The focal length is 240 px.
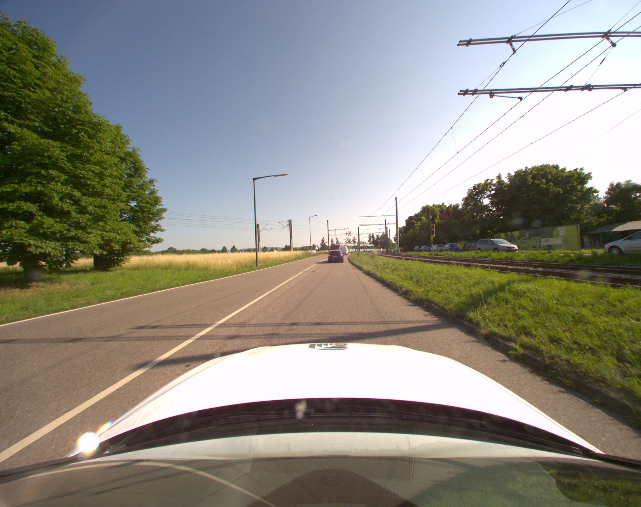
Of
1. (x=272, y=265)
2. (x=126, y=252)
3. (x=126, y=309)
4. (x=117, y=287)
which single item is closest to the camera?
(x=126, y=309)

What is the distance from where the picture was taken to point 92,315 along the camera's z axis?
245 inches

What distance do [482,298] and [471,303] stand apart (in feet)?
0.88

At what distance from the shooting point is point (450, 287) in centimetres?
651

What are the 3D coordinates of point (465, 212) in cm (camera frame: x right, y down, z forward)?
(2816, -790, 4821)

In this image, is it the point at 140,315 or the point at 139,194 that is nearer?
the point at 140,315

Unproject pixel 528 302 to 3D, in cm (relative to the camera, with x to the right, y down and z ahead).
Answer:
(361, 89, 425)

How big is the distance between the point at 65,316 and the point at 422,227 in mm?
55423

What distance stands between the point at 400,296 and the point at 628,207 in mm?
55885

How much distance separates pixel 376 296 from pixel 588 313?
4.71 m

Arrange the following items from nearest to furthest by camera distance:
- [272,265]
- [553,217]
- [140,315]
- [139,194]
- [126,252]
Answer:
[140,315], [139,194], [126,252], [272,265], [553,217]

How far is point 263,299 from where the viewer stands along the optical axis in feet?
25.0

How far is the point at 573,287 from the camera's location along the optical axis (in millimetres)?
4309

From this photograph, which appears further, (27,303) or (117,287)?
(117,287)

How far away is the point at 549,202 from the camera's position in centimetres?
4207

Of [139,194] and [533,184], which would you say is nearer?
[139,194]

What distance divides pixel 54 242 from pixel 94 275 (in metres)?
4.40

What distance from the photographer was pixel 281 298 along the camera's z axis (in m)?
7.74

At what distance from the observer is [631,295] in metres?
3.48

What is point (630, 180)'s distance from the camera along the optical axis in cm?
3970

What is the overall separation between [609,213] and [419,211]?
122 ft

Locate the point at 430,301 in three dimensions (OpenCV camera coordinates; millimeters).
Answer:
(2715, 1267, 6177)

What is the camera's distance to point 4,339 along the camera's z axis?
177 inches
